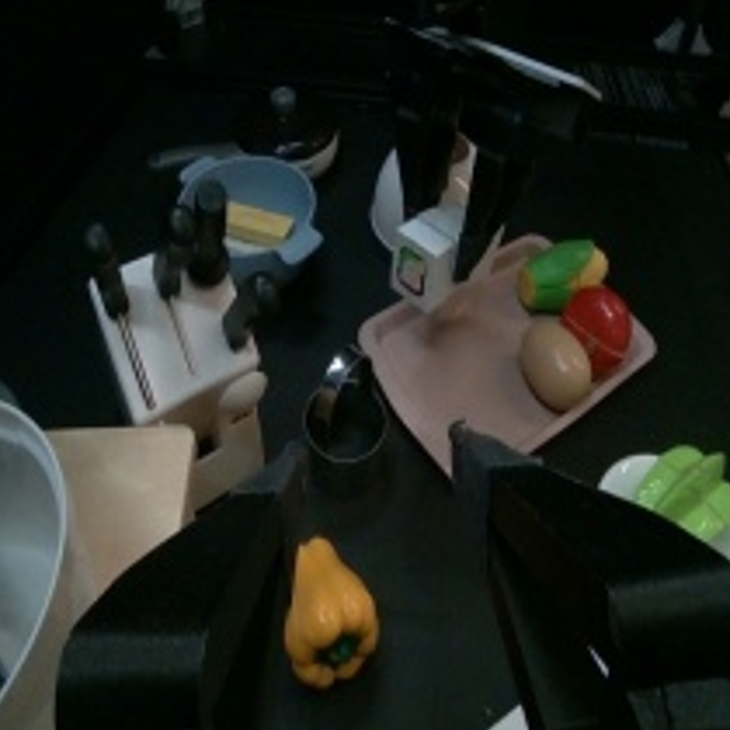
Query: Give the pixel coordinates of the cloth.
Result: Not in this picture.
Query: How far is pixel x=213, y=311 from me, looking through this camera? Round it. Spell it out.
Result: Thirty-two centimetres.
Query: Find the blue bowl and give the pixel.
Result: x=255, y=199
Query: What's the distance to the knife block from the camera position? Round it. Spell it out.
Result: Thirty-two centimetres.
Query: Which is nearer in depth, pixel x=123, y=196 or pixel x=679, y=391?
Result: Pixel x=679, y=391.
